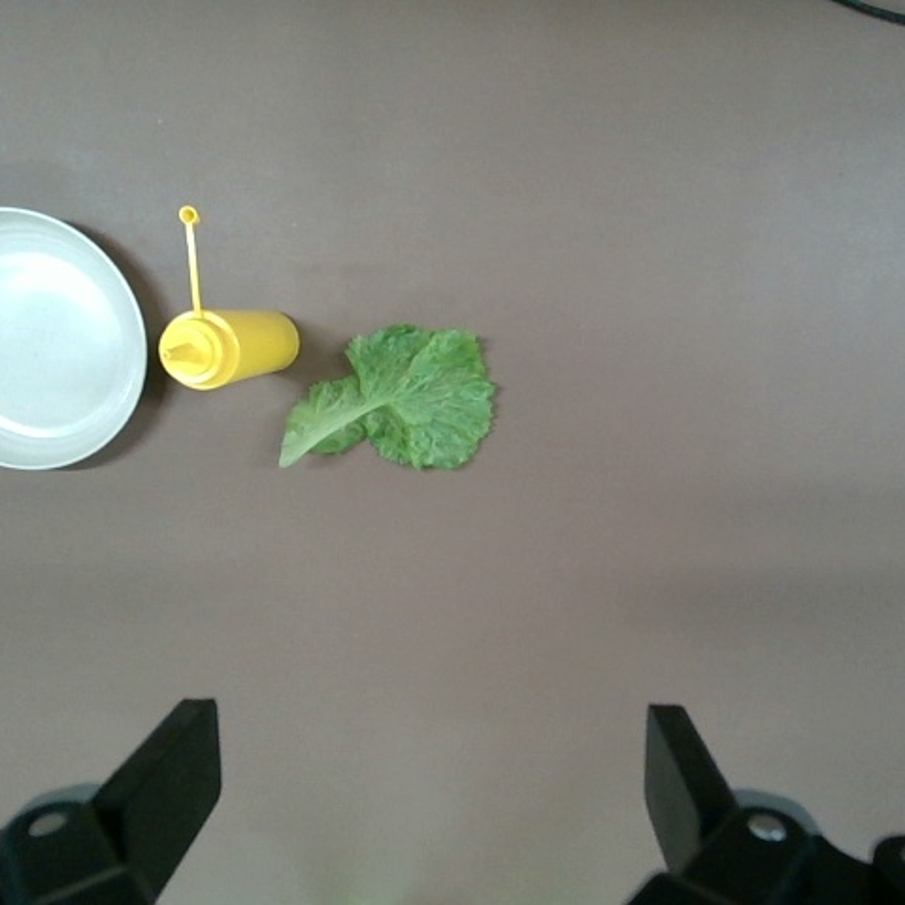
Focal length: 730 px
If the photo were rotated 180 degrees, which side of the yellow squeeze bottle at x=212, y=349 would the green lettuce leaf at x=417, y=394 be on, left or right?
Answer: Left
When swapping the green lettuce leaf at x=417, y=394 and the yellow squeeze bottle at x=212, y=349, which object travels toward the right of the frame: the green lettuce leaf at x=417, y=394 or the yellow squeeze bottle at x=212, y=349?
Answer: The yellow squeeze bottle
